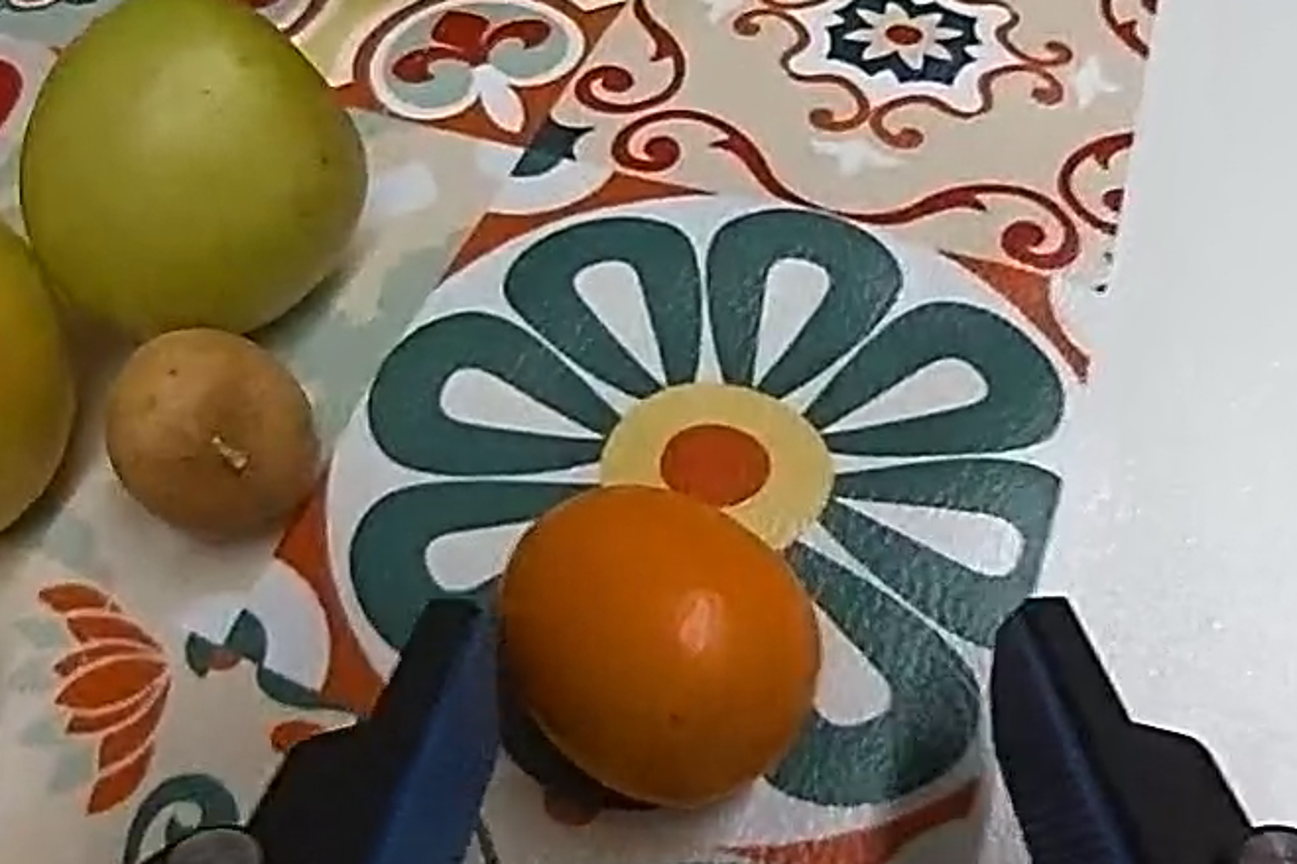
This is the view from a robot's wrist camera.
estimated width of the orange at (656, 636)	0.034 m
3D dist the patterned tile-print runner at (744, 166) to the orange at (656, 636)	0.092 m
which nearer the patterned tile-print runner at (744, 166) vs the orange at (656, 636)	the orange
